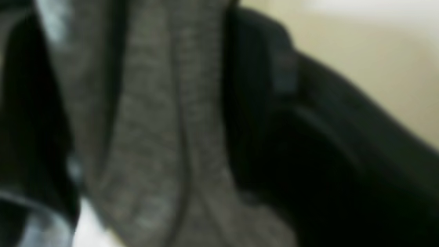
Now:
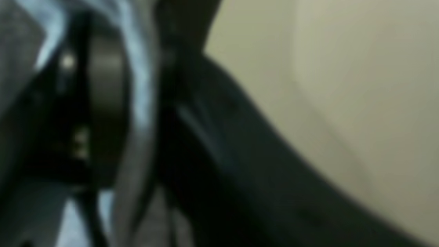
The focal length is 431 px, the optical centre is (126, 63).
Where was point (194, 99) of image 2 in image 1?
on the gripper
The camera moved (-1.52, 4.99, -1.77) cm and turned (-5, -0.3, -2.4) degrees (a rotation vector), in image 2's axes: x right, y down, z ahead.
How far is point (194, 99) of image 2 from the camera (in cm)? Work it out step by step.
Match in image 1: it moves with the camera, so can't triangulate
Depth ≈ 8.2 cm
